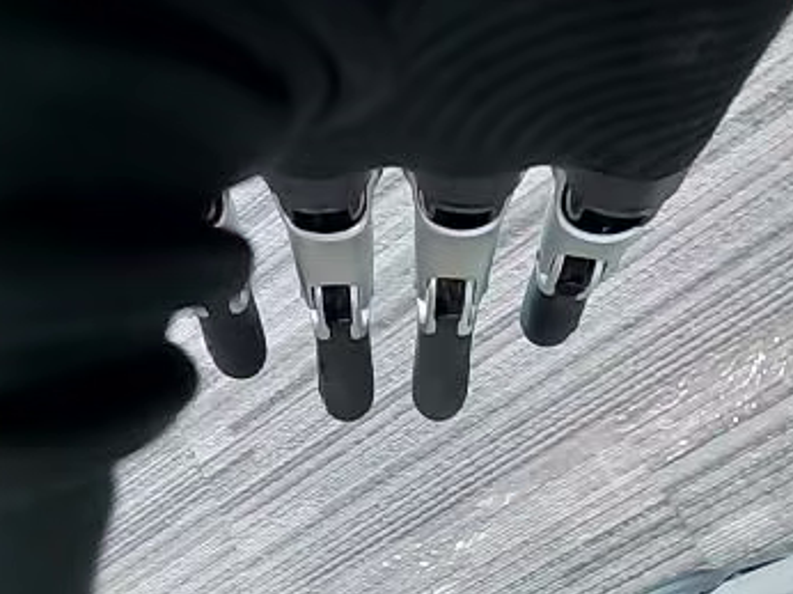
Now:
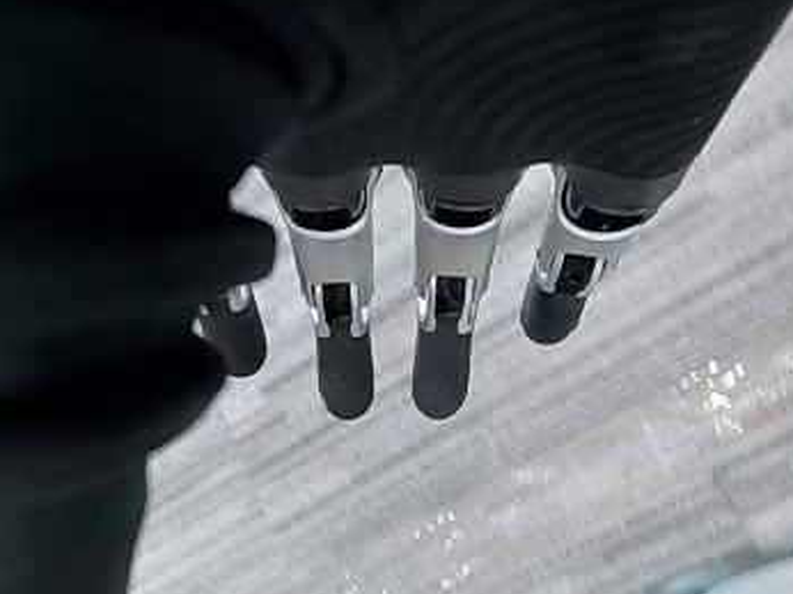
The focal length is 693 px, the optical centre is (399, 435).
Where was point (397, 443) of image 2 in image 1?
[364, 475]
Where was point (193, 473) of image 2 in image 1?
[167, 512]
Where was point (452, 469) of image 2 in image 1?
[416, 498]
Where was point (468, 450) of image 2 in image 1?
[431, 479]
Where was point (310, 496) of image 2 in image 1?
[281, 531]
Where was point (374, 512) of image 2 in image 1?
[343, 544]
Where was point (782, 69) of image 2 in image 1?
hidden
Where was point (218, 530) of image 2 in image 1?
[193, 569]
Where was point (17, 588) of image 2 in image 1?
on the gripper
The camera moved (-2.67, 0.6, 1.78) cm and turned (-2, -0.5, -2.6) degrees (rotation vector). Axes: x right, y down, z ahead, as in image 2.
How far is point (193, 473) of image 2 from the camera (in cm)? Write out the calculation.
Match in image 1: (167, 512)
Lens distortion: small
Without the rotation = (167, 512) rotated by (2, 0.5, 2.6) degrees = (172, 477)
Parallax in x = 172 - 193 = -21 px
Pixels from centre = 172 - 399 = -227 px
Depth = (focal length * move right - pixels from centre * move ahead) / parallax = (693 * (-2.67) - (-227) * 1.78) / (-21) = (-1850.31 - (-404.06)) / (-21) = -1446.25 / (-21) = 68.9 cm
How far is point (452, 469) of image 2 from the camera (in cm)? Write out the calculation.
Match in image 1: (416, 498)
Lens distortion: small
Without the rotation = (416, 498) rotated by (2, 0.5, 2.6) degrees = (420, 475)
Parallax in x = 420 - 452 = -32 px
Pixels from centre = 420 - 399 = 21 px
Depth = (focal length * move right - pixels from centre * move ahead) / parallax = (693 * (-2.67) - 21 * 1.78) / (-32) = (-1850.31 - 37.38) / (-32) = -1887.69 / (-32) = 59.0 cm
